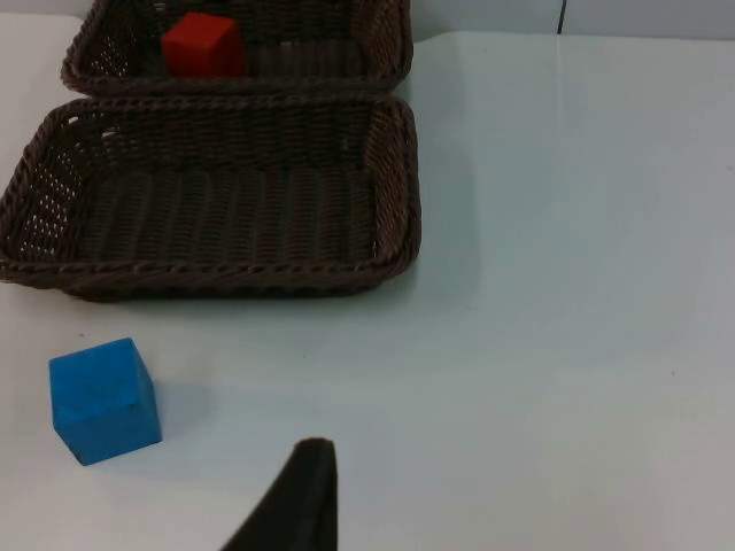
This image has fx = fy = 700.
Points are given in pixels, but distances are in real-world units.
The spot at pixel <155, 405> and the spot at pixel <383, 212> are 21.6 cm apart.
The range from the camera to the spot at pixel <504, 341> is 48.1 cm.
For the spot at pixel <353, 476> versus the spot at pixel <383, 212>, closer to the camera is the spot at pixel <353, 476>.
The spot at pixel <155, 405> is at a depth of 46.0 cm.
